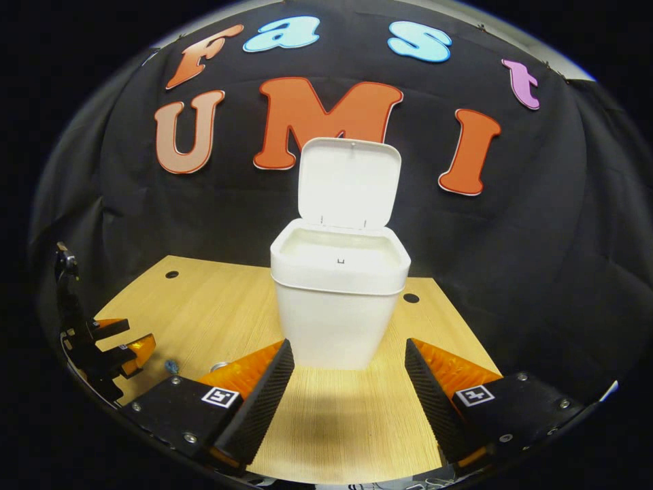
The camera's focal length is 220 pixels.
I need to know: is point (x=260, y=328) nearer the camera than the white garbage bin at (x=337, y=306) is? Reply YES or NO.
NO.
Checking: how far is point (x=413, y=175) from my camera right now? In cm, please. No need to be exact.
51 cm.
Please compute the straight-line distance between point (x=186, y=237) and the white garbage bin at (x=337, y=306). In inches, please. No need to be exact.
27 in.
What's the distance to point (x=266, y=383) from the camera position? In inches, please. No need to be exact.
3 in.
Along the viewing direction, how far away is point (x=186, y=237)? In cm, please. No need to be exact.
69 cm.
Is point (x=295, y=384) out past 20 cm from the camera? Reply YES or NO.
YES.
